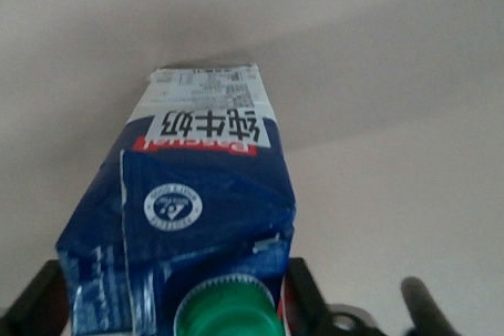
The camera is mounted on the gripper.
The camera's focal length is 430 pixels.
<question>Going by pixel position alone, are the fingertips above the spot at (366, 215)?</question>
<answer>no</answer>
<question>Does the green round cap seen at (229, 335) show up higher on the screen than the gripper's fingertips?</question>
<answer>no</answer>
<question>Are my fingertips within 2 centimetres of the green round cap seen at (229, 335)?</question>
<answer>no</answer>
